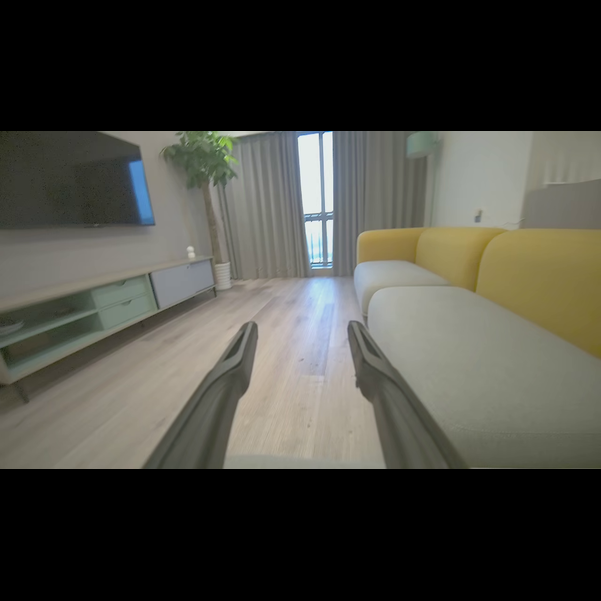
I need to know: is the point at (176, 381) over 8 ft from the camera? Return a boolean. false
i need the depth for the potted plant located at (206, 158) around 8.4 ft
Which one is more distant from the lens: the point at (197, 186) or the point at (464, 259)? the point at (197, 186)
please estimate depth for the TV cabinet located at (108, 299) around 5.0 ft
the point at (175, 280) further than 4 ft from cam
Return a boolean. true
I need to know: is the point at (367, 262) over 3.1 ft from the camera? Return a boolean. true
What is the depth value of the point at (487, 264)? around 4.1 ft
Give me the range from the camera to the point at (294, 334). around 5.6 ft
